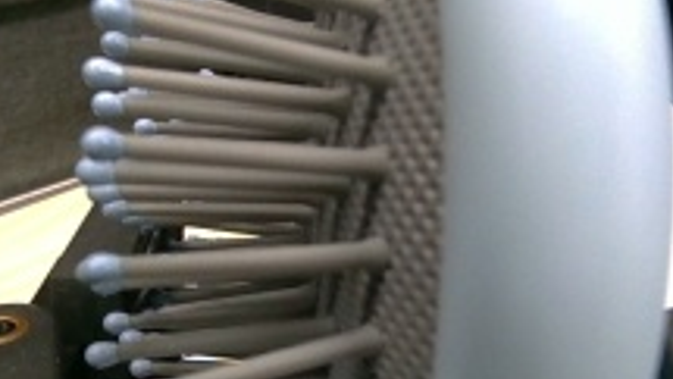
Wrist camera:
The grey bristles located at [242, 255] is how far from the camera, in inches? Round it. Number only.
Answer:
3
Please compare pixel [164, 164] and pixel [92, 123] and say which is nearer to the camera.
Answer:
pixel [164, 164]
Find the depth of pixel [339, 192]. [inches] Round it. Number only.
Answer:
3
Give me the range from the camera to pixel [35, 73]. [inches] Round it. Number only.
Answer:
58
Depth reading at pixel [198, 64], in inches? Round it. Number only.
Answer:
3
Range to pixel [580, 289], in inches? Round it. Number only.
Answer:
2
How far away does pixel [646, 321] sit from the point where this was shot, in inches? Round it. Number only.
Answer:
2
